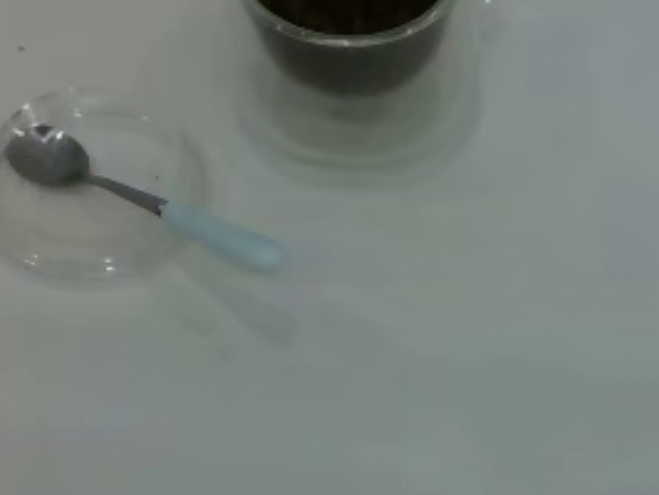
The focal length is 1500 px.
In this picture, how far from the camera is pixel (6, 436)? Answer in centimetres. -> Maybe 53.9 cm.
Estimate depth: pixel (102, 90). Answer in centimetres. -> That's 63.6 cm.
What is the depth value of pixel (3, 105)? Answer in centimetres. -> It's about 63.3 cm away.
Tell me the distance from the viewpoint to pixel (538, 469). Answer in centimetres. -> The depth is 52.3 cm.
Can you tell how far pixel (650, 194) is from the camera? Answer in centimetres. -> Somewhere near 59.6 cm.
